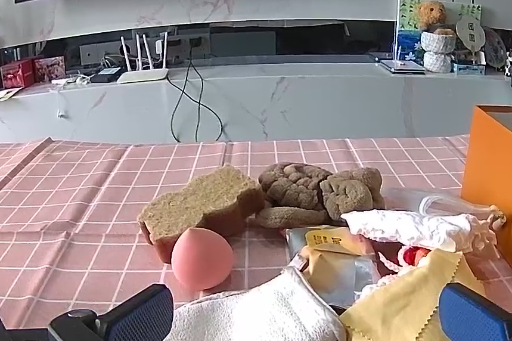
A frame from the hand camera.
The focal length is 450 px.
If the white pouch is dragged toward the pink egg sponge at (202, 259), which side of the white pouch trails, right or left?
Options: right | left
right

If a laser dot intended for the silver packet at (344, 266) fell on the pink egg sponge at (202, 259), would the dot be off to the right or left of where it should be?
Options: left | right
left

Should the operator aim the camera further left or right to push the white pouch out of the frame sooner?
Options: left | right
left

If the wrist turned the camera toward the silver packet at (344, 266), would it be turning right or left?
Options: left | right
right

